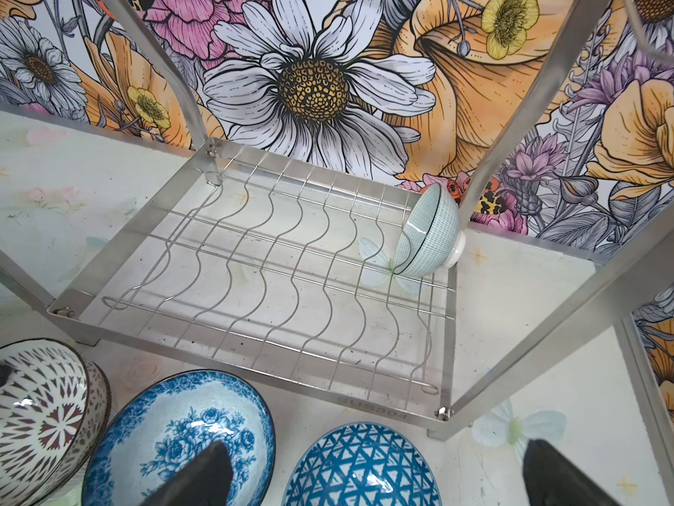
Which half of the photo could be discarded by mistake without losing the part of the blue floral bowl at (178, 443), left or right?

Right

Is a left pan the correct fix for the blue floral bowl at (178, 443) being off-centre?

Yes

